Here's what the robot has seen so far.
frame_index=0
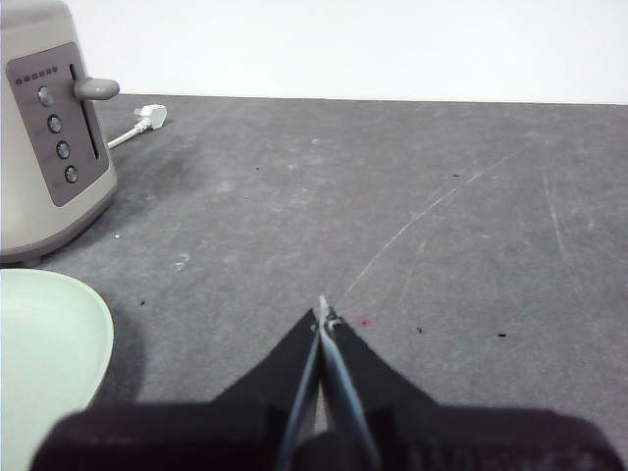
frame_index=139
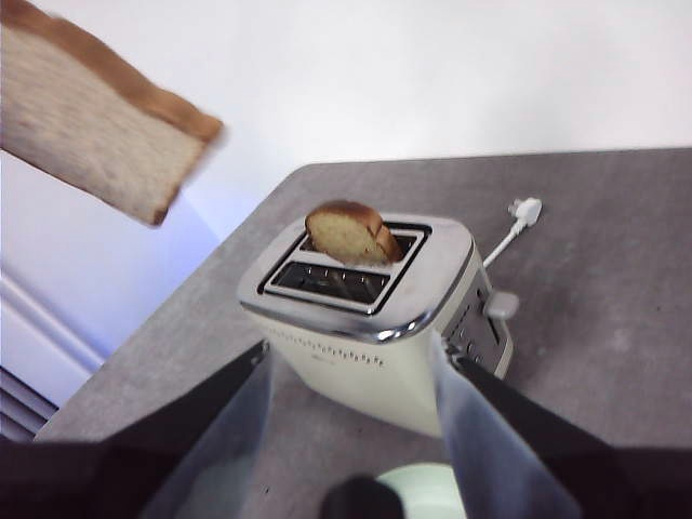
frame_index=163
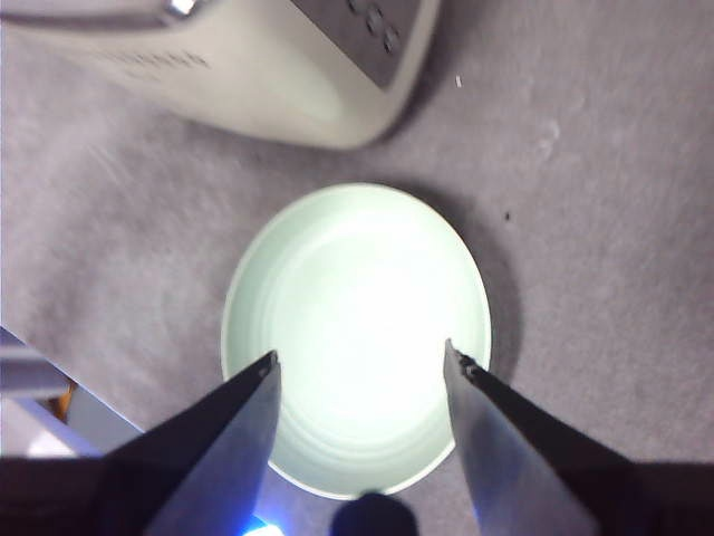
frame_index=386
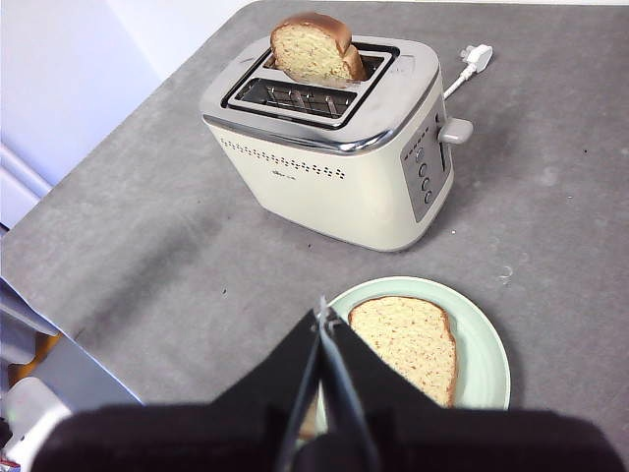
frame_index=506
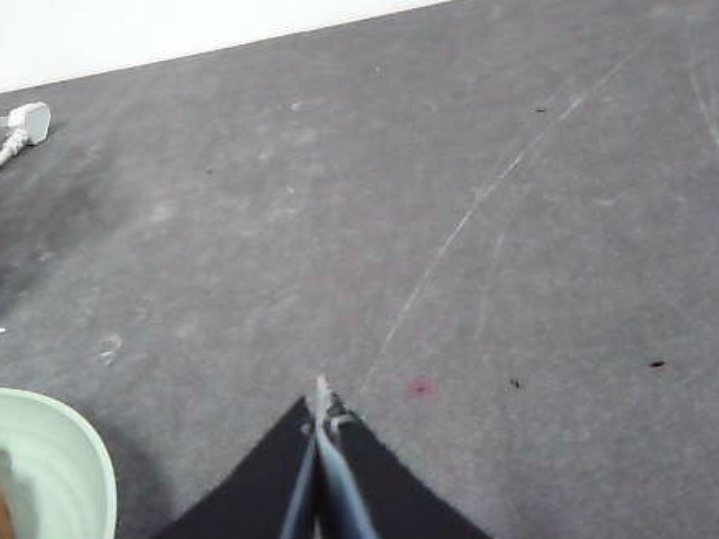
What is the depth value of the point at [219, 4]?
~74.6 centimetres.
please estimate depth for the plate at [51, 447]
~29.4 centimetres.
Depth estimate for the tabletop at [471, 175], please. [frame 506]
~43.7 centimetres.
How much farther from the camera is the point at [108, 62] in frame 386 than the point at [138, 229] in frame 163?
101.7 centimetres.
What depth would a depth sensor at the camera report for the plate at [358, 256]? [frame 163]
~34.7 centimetres.
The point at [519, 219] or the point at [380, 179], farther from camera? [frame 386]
The point at [519, 219].
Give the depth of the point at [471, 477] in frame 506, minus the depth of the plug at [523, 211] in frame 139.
-41.5 centimetres.
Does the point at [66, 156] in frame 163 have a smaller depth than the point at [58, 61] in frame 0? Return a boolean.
False
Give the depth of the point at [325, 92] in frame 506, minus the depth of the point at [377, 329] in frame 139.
19.4 centimetres.
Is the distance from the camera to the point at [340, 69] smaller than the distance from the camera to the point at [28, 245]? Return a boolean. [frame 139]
True
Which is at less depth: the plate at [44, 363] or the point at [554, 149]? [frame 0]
The plate at [44, 363].
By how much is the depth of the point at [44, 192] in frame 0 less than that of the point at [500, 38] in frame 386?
35.0 centimetres.
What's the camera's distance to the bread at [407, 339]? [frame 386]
~43.0 centimetres.
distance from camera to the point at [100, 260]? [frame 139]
~151.2 centimetres.
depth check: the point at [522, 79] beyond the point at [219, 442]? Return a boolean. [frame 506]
True
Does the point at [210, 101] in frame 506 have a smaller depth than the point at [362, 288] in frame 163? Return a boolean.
False
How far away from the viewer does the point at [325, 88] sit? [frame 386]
~44.8 centimetres.
